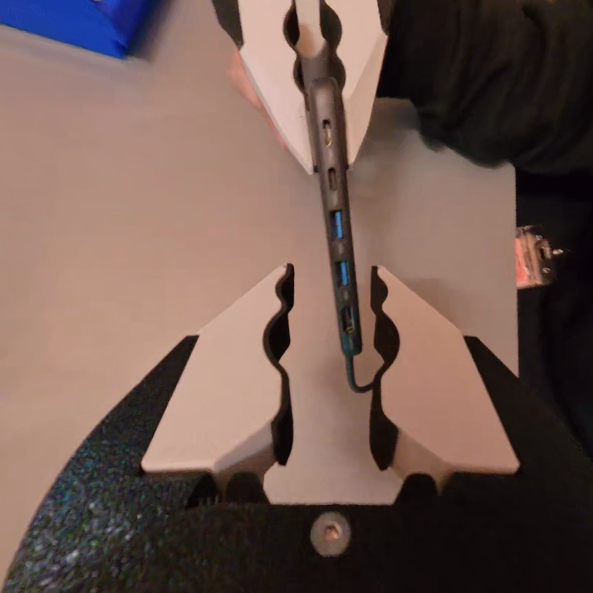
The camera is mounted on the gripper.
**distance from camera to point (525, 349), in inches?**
Depth: 14 in.

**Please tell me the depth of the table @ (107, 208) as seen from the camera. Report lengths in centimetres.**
33 cm, roughly.

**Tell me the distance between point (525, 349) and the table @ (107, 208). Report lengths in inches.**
I get 18 in.

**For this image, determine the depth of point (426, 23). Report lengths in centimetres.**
24 cm.

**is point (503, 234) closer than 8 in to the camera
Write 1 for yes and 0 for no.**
0

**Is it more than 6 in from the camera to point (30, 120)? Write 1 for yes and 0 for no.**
1

